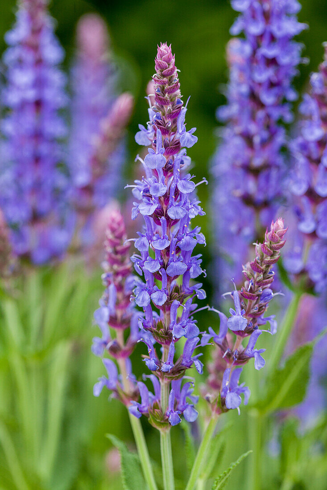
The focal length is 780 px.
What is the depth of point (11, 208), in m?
0.357
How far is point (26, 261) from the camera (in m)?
0.359
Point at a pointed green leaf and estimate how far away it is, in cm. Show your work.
Pixel: (288, 381)
Edge pixels: (266, 413), (312, 342)
Size in pixels = √((312 - 266)² + (413 - 342)²) = 85 px
Physical size ≈ 3.1 cm
Distance from the camera = focal length × physical size / size in pixels = 780 × 3.1 / 85 = 28.4 cm
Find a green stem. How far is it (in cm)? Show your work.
Pixel: (286, 330)
Edge pixels: (272, 367), (299, 290)
Size in pixels = √((299 - 272)² + (367 - 290)²) = 82 px
Physical size ≈ 3.1 cm
Distance from the camera = focal length × physical size / size in pixels = 780 × 3.1 / 82 = 29.5 cm
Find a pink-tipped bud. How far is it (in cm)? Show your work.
Pixel: (111, 132)
Edge pixels: (93, 175), (127, 94)
Size in pixels = √((127 - 93)² + (175 - 94)²) = 88 px
Physical size ≈ 3.9 cm
Distance from the camera = focal length × physical size / size in pixels = 780 × 3.9 / 88 = 34.6 cm
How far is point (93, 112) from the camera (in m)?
0.459
